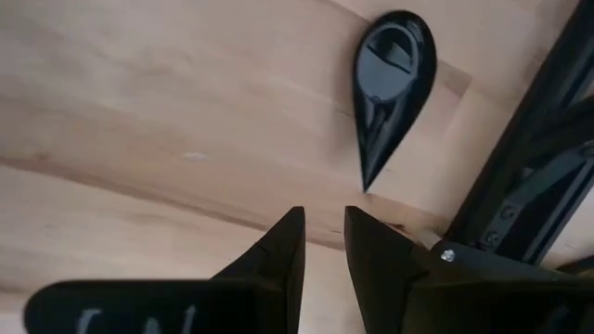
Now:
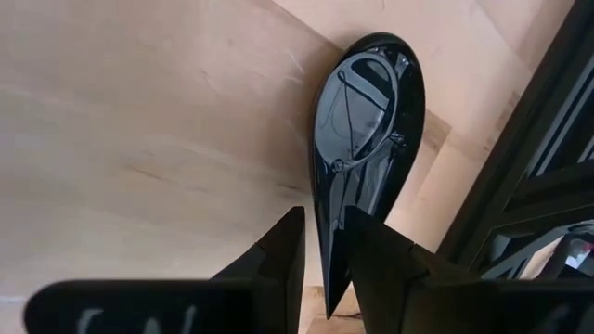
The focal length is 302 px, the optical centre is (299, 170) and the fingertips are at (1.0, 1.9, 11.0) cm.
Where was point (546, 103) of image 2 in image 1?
[569, 54]
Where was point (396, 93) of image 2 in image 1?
[415, 49]
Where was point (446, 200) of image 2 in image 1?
[478, 139]
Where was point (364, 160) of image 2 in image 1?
[394, 96]
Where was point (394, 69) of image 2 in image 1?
[413, 34]
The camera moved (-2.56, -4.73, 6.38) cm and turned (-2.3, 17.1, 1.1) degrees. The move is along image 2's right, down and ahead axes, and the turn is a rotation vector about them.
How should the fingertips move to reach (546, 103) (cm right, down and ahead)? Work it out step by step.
In image 1: (569, 54)
Lens distortion: small
With the camera's turn undone = (569, 54) rotated by (2.3, -17.1, -1.1) degrees = (439, 59)
Shift in x = 439 − 546 = -107 px
Pixels from centre = 439 − 299 = 140 px
Depth = (focal length × move right − pixels from centre × move ahead) / shift = (302 × (-2.56) − 140 × 6.38) / (-107) = (-773.12 − 893.2) / (-107) = -1666.32 / (-107) = 15.6 cm
Right of the camera = (x − centre x) × depth / focal length = (546 − 299) × 15.6 / 302 = 12.8 cm
Down from the camera = (y − centre y) × depth / focal length = (103 − 170) × 15.6 / 302 = -3.5 cm
From the fingertips = (right, down, depth) − fingertips = (12.8, -3.5, 15.6) − (1.0, 1.9, 11.0) = (11.8, -5.4, 4.6) cm
Would closing now pinch that exact spot? no
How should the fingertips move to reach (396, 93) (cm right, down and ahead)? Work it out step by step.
In image 1: (415, 49)
Lens distortion: small
With the camera's turn undone = (415, 49) rotated by (2.3, -17.1, -1.1) degrees = (318, 42)
Shift in x = 318 − 396 = -78 px
Pixels from centre = 318 − 299 = 19 px
Depth = (focal length × move right − pixels from centre × move ahead) / shift = (302 × (-2.56) − 19 × 6.38) / (-78) = (-773.12 − 121.22) / (-78) = -894.34 / (-78) = 11.5 cm
Right of the camera = (x − centre x) × depth / focal length = (396 − 299) × 11.5 / 302 = 3.7 cm
Down from the camera = (y − centre y) × depth / focal length = (93 − 170) × 11.5 / 302 = -2.9 cm
From the fingertips = (right, down, depth) − fingertips = (3.7, -2.9, 11.5) − (1.0, 1.9, 11.0) = (2.7, -4.8, 0.5) cm
Would closing now pinch that exact spot? no
